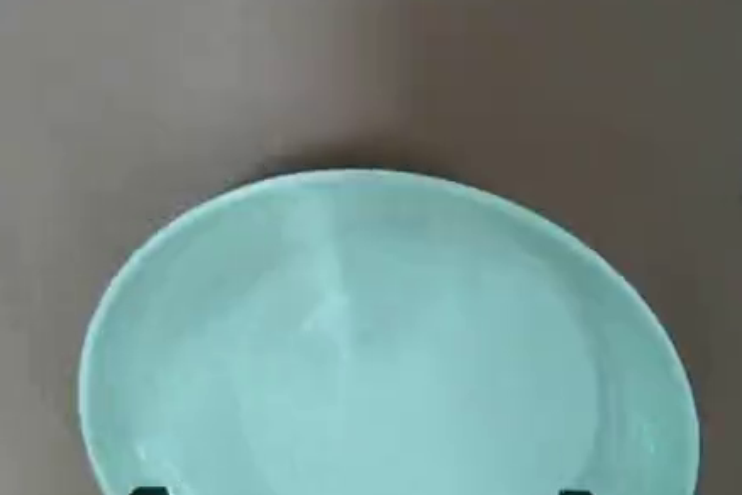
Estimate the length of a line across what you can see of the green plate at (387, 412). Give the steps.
True size ~ 18.5 cm
Edge pixels: (80, 420), (697, 420)
Size in pixels = 697 - 80 = 617 px
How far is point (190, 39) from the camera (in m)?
0.186
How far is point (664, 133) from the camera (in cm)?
18.2
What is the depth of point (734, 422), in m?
0.219
